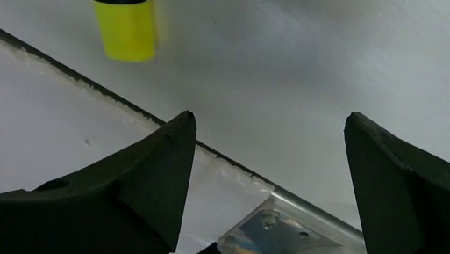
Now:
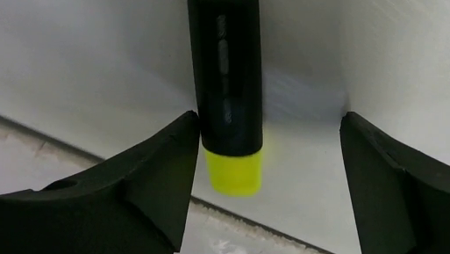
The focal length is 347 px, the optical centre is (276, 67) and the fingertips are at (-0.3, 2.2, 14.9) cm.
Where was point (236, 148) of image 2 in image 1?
out of view
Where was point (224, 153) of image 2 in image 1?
[109, 2]
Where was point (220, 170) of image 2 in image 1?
[110, 25]
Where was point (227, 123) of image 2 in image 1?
out of view
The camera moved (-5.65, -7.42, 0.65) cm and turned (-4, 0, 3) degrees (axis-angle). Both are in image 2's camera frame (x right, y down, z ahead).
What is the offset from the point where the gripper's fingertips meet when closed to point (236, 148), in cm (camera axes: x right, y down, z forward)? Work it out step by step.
Match in image 1: out of view, so can't triangulate
Depth by eye ~ 14.6 cm
Right of the camera = (x - centre x) * depth / focal length = (236 - 276) * 14.6 / 347 = -1.7 cm
Down from the camera = (y - centre y) * depth / focal length = (148 - 67) * 14.6 / 347 = 3.4 cm
Offset = (right, down, depth) - fingertips = (-1.7, 3.4, 14.6) - (-0.3, 2.2, 14.9) = (-1.4, 1.2, -0.3) cm
If I closed now, would that point be between the fingertips? yes
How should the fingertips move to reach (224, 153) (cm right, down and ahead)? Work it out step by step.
Match in image 1: (109, 2)
Lens distortion: small
Without the rotation = (109, 2) rotated by (4, 0, -3) degrees = (103, -14)
Parallax in y = -14 - 153 = -167 px
Pixels from centre = -14 - 67 = -81 px
Depth = (focal length * move down - pixels from centre * move ahead) / parallax = (347 * (-7.42) - (-81) * 0.65) / (-167) = (-2574.74 - (-52.65)) / (-167) = -2522.09 / (-167) = 15.1 cm
Right of the camera = (x - centre x) * depth / focal length = (224 - 276) * 15.1 / 347 = -2.3 cm
Down from the camera = (y - centre y) * depth / focal length = (153 - 67) * 15.1 / 347 = 3.7 cm
Offset = (right, down, depth) - fingertips = (-2.3, 3.7, 15.1) - (-0.3, 2.2, 14.9) = (-2.0, 1.5, 0.2) cm
If I closed now, would that point be between the fingertips? maybe
